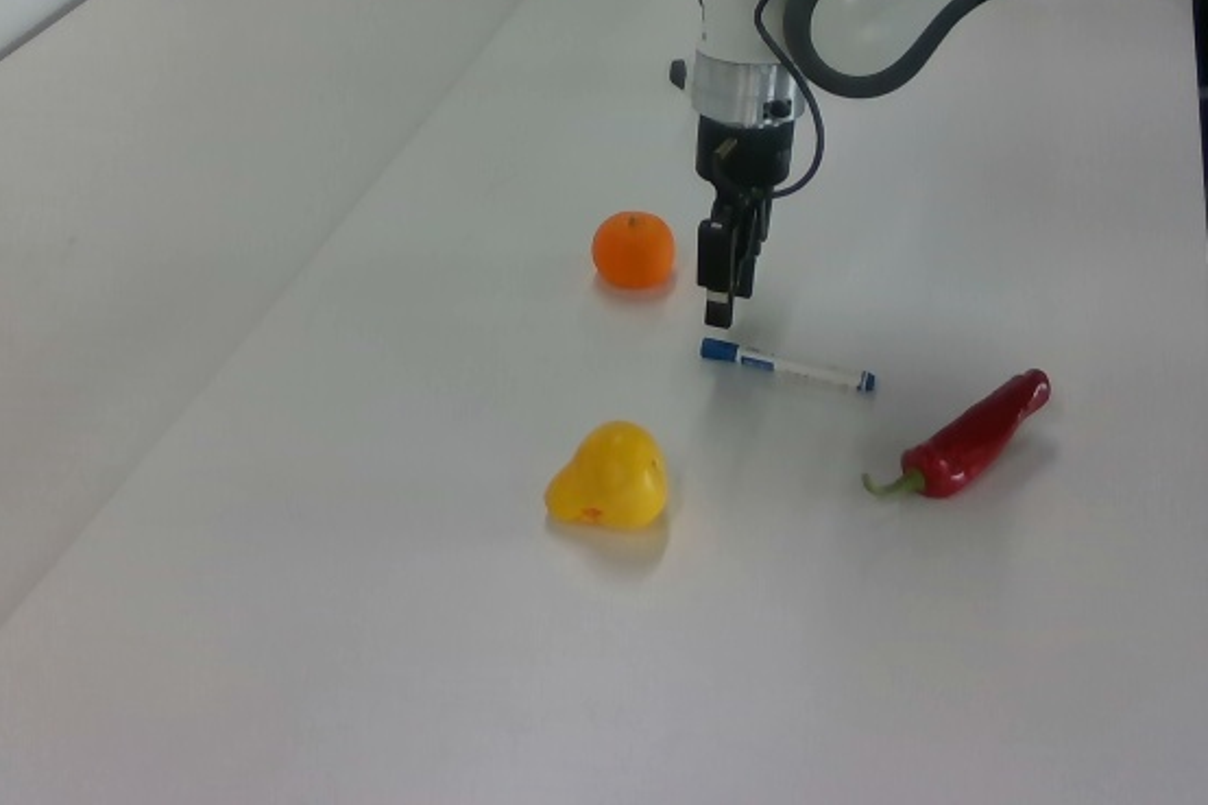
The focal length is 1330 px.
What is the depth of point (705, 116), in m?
1.05
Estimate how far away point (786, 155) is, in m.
1.03
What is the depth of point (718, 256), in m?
1.02
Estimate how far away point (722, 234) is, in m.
1.01
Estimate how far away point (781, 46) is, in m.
0.97
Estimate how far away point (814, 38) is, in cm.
87.1
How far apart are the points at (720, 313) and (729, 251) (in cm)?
7.0
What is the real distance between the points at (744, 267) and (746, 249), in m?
0.07
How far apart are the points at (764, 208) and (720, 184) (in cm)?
6.0
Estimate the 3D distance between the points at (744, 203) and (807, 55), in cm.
17.9
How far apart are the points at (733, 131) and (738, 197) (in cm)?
5.1
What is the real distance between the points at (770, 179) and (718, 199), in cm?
4.3
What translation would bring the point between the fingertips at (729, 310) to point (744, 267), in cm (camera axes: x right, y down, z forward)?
1.5, -3.7, 1.1
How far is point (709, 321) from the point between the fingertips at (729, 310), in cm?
4.3
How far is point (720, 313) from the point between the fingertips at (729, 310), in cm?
4.6
